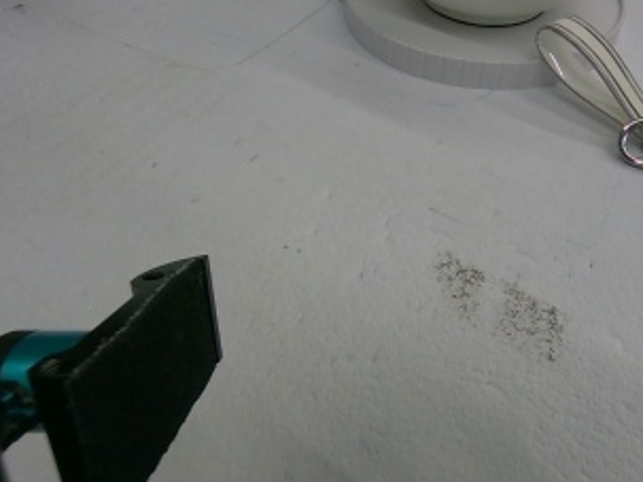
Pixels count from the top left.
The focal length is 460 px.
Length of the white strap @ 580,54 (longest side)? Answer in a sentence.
I'd guess 2.4 inches.

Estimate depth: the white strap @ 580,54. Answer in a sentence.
That's 9.0 inches.

